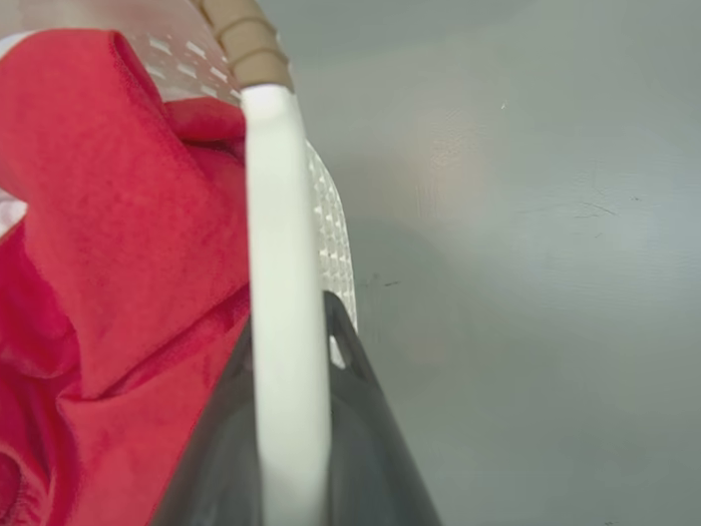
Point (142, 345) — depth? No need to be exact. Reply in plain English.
The scene depth at point (142, 345) is 14 cm.
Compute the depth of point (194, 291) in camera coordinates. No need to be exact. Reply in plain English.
Looking through the camera, point (194, 291) is about 14 cm away.
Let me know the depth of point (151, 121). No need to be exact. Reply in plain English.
Point (151, 121) appears at a camera distance of 14 cm.
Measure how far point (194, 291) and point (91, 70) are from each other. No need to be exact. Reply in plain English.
The Euclidean distance from point (194, 291) to point (91, 70) measures 7 cm.
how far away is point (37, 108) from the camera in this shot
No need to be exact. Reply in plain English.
In camera coordinates, point (37, 108) has a depth of 13 cm.
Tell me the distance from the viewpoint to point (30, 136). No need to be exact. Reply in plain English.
Seen from the camera, point (30, 136) lies at a depth of 13 cm.
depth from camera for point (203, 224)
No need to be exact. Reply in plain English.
The depth of point (203, 224) is 14 cm.
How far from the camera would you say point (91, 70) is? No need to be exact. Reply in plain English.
The image puts point (91, 70) at a depth of 13 cm.
